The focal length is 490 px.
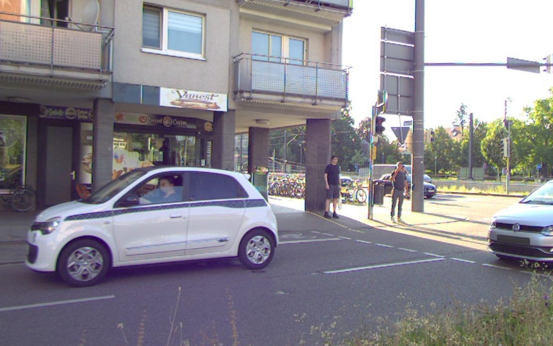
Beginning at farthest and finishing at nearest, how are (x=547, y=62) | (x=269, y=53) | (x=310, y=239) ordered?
(x=547, y=62)
(x=269, y=53)
(x=310, y=239)

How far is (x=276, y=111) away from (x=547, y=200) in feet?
31.3

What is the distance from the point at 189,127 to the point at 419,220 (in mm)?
8416

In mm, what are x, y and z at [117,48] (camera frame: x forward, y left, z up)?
(13084, 4215, 3201)

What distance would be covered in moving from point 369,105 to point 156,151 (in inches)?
617

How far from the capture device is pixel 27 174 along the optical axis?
1478 cm

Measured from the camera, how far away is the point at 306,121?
1680 cm

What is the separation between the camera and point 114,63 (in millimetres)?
13081

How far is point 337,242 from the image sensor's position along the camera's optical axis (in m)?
10.0

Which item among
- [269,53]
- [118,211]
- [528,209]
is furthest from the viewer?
[269,53]

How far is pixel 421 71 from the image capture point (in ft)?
63.5

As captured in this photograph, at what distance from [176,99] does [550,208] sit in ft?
32.5

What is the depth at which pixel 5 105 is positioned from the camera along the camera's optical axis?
570 inches

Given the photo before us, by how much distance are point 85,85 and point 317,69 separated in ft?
22.0

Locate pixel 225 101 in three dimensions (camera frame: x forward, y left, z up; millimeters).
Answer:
(14646, 1519, 2086)

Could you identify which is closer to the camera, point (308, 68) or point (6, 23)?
point (6, 23)

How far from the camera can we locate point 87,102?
15.1 meters

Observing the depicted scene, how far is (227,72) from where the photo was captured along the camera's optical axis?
1464 cm

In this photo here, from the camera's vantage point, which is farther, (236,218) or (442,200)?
(442,200)

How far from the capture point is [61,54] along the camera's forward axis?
11.6 meters

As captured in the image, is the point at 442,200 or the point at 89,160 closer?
the point at 89,160

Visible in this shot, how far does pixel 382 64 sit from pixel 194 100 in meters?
8.06

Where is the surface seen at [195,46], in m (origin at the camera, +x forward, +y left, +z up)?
(14.50, 2.39, 3.61)
